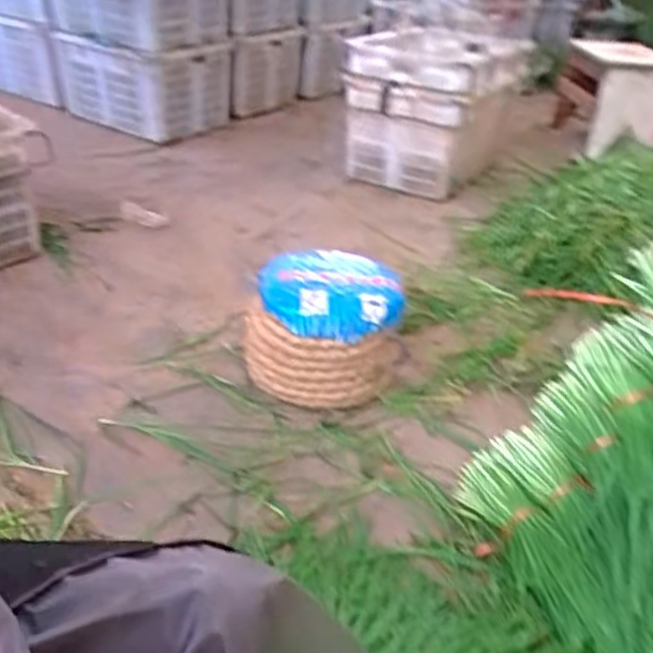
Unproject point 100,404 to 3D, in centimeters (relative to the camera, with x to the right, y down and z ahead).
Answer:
(-46.5, 16.1, 135.8)

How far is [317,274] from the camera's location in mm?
1295

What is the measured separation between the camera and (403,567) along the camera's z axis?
40.83 inches

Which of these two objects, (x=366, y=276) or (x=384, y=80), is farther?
(x=384, y=80)

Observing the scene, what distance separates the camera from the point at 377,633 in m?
0.900

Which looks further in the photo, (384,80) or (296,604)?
(384,80)

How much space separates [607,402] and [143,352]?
940 mm

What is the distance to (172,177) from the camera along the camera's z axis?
7.653 ft

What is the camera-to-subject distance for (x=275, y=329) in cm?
122.6

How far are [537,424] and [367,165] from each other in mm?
1355

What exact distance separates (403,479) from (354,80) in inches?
48.42

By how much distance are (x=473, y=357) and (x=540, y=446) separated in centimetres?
42.3

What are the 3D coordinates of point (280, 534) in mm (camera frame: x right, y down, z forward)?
(-78, 347, 1105)

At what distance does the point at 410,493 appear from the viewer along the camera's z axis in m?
1.173

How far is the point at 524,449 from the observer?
1.104 m

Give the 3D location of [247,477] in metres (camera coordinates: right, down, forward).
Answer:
(-0.142, 0.271, 1.186)

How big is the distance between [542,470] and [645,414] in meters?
0.232

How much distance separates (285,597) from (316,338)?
75.6 centimetres

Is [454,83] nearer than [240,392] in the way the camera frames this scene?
No

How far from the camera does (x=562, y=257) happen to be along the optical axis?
176.9 cm

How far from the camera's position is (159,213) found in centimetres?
196.3

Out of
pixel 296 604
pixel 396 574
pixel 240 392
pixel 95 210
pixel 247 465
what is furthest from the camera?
pixel 95 210

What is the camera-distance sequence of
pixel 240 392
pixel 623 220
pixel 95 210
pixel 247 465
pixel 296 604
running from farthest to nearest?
pixel 95 210
pixel 623 220
pixel 240 392
pixel 247 465
pixel 296 604
